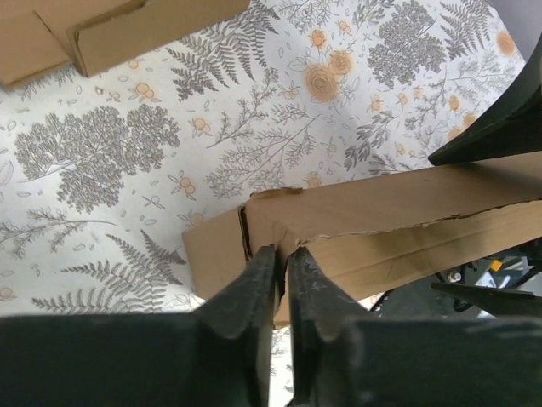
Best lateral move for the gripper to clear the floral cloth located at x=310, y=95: left.
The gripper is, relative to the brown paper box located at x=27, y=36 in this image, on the right.
